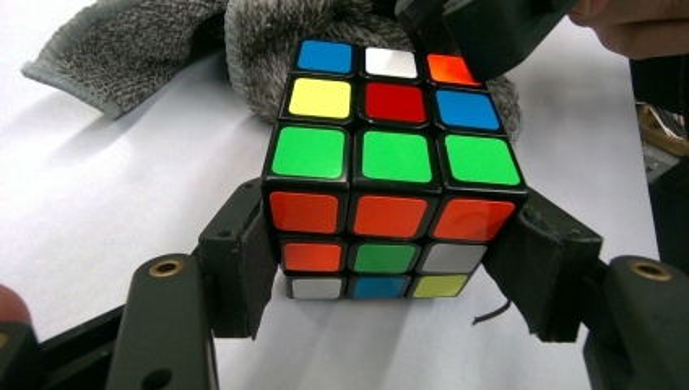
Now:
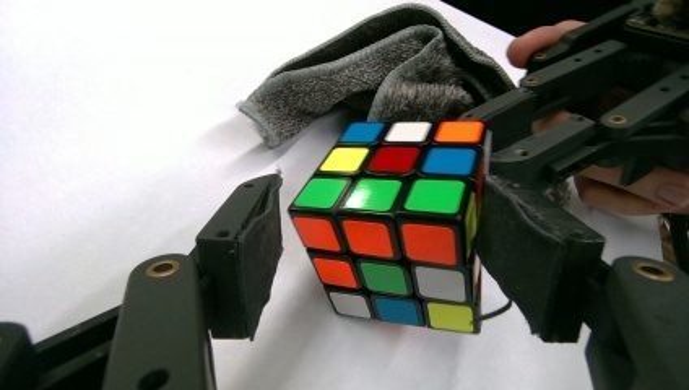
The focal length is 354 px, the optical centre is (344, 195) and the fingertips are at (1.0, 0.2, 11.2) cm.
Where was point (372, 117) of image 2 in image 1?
[232, 48]
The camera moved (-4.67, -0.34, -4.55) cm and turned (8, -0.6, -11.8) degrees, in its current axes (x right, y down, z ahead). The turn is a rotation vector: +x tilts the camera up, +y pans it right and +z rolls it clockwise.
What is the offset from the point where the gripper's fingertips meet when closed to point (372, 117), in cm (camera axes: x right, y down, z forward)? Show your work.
Match in image 1: (232, 48)
Lens distortion: small
Corrected for the turn = (232, 48) rotated by (-8, 0.6, 11.8) degrees = (267, 85)
Parallax in x = 267 - 372 = -105 px
Pixels from centre = 267 - 344 = -77 px
Depth = (focal length * move right - pixels from centre * move ahead) / parallax = (354 * (-4.67) - (-77) * (-4.55)) / (-105) = (-1653.18 - 350.35) / (-105) = -2003.53 / (-105) = 19.1 cm
Right of the camera = (x - centre x) * depth / focal length = (372 - 344) * 19.1 / 354 = 1.5 cm
Down from the camera = (y - centre y) * depth / focal length = (117 - 195) * 19.1 / 354 = -4.2 cm
From the fingertips = (right, down, depth) - fingertips = (1.5, -4.2, 19.1) - (1.0, 0.2, 11.2) = (0.5, -4.4, 7.9) cm
Between the fingers? no
